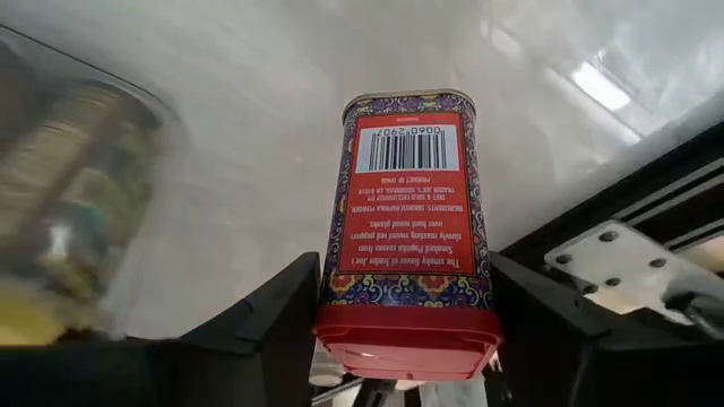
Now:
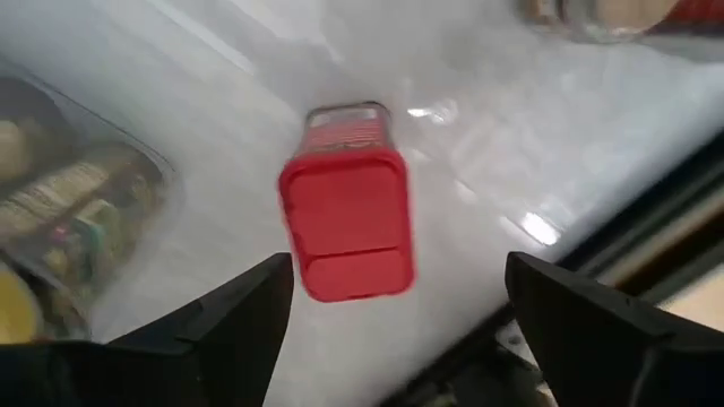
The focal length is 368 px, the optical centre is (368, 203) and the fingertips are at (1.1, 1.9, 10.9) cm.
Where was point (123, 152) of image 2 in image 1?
[102, 96]
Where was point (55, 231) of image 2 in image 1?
[41, 224]
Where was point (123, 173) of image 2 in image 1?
[108, 126]
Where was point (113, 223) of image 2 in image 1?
[111, 191]
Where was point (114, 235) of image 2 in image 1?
[117, 201]
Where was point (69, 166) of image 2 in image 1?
[39, 130]
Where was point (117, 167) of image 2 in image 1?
[98, 121]
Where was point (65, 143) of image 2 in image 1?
[24, 86]
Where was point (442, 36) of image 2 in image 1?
out of view
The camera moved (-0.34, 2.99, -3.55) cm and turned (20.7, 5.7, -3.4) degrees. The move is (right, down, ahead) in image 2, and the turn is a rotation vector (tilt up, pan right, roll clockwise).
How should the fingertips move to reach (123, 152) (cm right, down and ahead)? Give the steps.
Same point in image 1: (102, 96)
Lens distortion: small
Corrected for the turn = (102, 96) rotated by (-20.7, -5.7, 3.4) degrees = (60, 212)
Parallax in x = 60 − 123 = -63 px
Pixels from centre = 60 − 368 = -308 px
Depth = (focal length × move right − pixels from centre × move ahead) / parallax = (368 × (-0.34) − (-308) × (-3.55)) / (-63) = (-125.12 − 1093.4) / (-63) = -1218.52 / (-63) = 19.3 cm
Right of the camera ≈ -13.0 cm
Down from the camera ≈ -2.8 cm
From the fingertips = (right, down, depth) − fingertips = (-13.0, -2.8, 19.3) − (1.1, 1.9, 10.9) = (-14.1, -4.7, 8.4) cm
Between the fingers? no
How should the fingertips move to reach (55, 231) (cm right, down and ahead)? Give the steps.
Same point in image 1: (41, 224)
Lens distortion: small
Corrected for the turn = (41, 224) rotated by (-20.7, -5.7, 3.4) degrees = (-70, 351)
Parallax in x = -70 − 55 = -125 px
Pixels from centre = -70 − 368 = -438 px
Depth = (focal length × move right − pixels from centre × move ahead) / parallax = (368 × (-0.34) − (-438) × (-3.55)) / (-125) = (-125.12 − 1554.9) / (-125) = -1680.02 / (-125) = 13.4 cm
Right of the camera = (x − centre x) × depth / focal length = (55 − 368) × 13.4 / 368 = -11.4 cm
Down from the camera = (y − centre y) × depth / focal length = (231 − 203) × 13.4 / 368 = 1.0 cm
From the fingertips = (right, down, depth) − fingertips = (-11.4, 1.0, 13.4) − (1.1, 1.9, 10.9) = (-12.5, -0.9, 2.5) cm
Between the fingers? no
